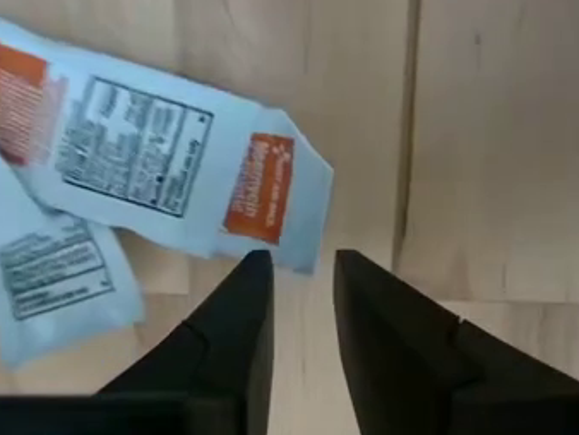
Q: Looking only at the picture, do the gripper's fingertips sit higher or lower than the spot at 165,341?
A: higher
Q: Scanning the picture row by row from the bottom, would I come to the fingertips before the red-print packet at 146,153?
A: yes
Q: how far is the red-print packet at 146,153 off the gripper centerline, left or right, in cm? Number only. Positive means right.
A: -3.4
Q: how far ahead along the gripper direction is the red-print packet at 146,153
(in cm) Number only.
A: 1.1
